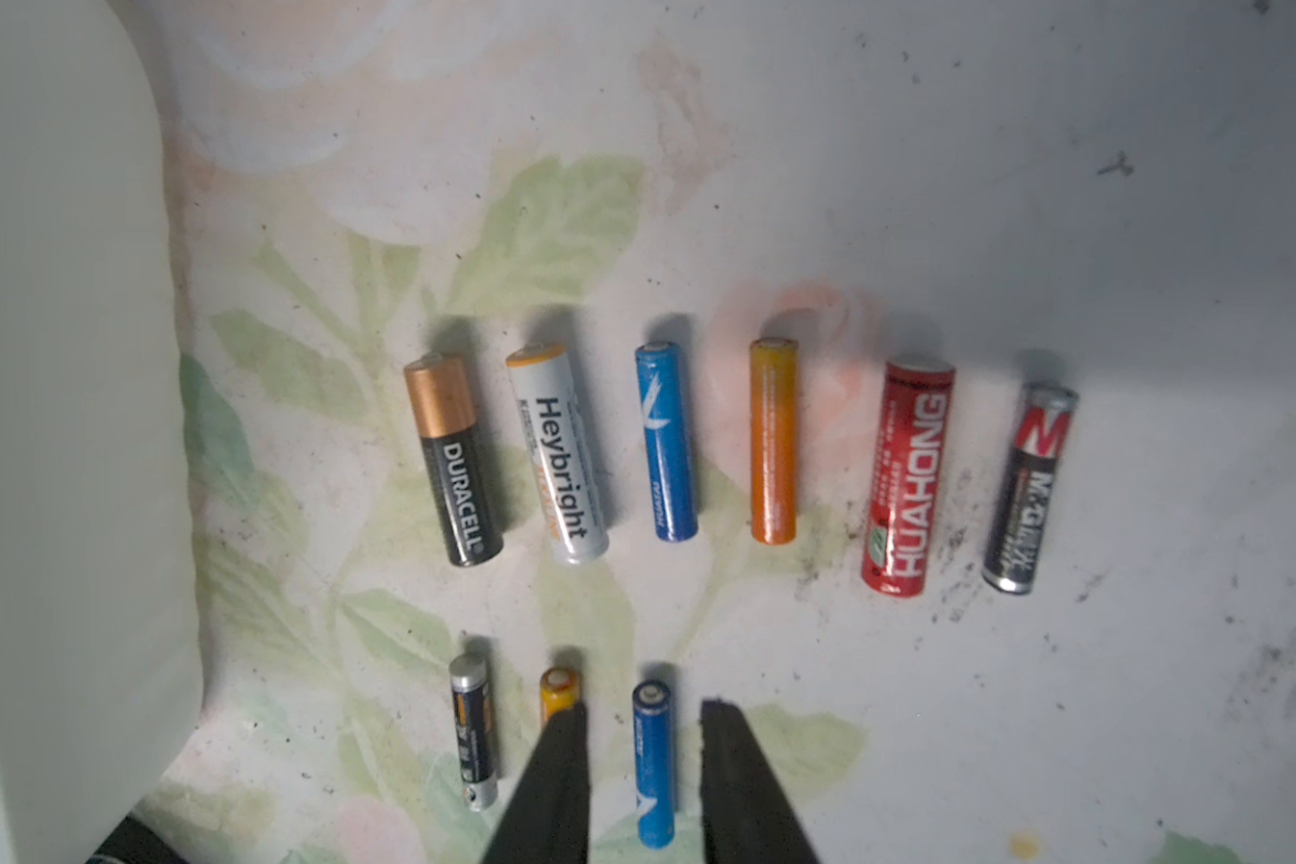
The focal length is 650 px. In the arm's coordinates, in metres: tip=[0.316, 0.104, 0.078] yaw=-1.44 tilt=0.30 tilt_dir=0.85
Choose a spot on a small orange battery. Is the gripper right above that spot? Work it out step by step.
Small orange battery: at (776, 352)
Going straight down, the gripper lands at: (678, 527)
Error right in the image ≈ 0.020 m
Error up in the image ≈ 0.040 m
Image right, in the arm's axes = (cos(yaw), sin(yaw)) = (cos(-1.44), sin(-1.44)) = (0.130, -0.991)
Image up, in the arm's axes = (-sin(yaw), cos(yaw)) = (0.991, 0.130)
Move = error right · image right + error up · image up = 0.020 · (0.130, -0.991) + 0.040 · (0.991, 0.130) = (0.042, -0.015) m
Goal = tip + move = (0.316, 0.104) + (0.042, -0.015) = (0.358, 0.089) m
Length of the move = √(0.042² + (-0.015)²) = 0.045 m
Lined up (within 0.02 m)? 0.045 ≥ 0.02, so no
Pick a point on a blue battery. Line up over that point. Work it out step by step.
Blue battery: at (661, 380)
Going straight down, the gripper lands at: (678, 527)
Error right in the image ≈ -0.004 m
Error up in the image ≈ 0.033 m
Image right, in the arm's axes = (cos(yaw), sin(yaw)) = (cos(-1.44), sin(-1.44)) = (0.130, -0.991)
Image up, in the arm's axes = (-sin(yaw), cos(yaw)) = (0.991, 0.130)
Move = error right · image right + error up · image up = -0.004 · (0.130, -0.991) + 0.033 · (0.991, 0.130) = (0.032, 0.008) m
Goal = tip + move = (0.316, 0.104) + (0.032, 0.008) = (0.348, 0.112) m
Length of the move = √(0.032² + 0.008²) = 0.033 m
Lined up already (within 0.02 m)? 0.033 ≥ 0.02, so no
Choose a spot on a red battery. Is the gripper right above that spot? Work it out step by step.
Red battery: at (918, 380)
Going straight down, the gripper lands at: (678, 527)
Error right in the image ≈ 0.048 m
Error up in the image ≈ 0.036 m
Image right, in the arm's axes = (cos(yaw), sin(yaw)) = (cos(-1.44), sin(-1.44)) = (0.130, -0.991)
Image up, in the arm's axes = (-sin(yaw), cos(yaw)) = (0.991, 0.130)
Move = error right · image right + error up · image up = 0.048 · (0.130, -0.991) + 0.036 · (0.991, 0.130) = (0.042, -0.043) m
Goal = tip + move = (0.316, 0.104) + (0.042, -0.043) = (0.358, 0.061) m
Length of the move = √(0.042² + (-0.043)²) = 0.060 m
Lined up (within 0.02 m)? 0.060 ≥ 0.02, so no
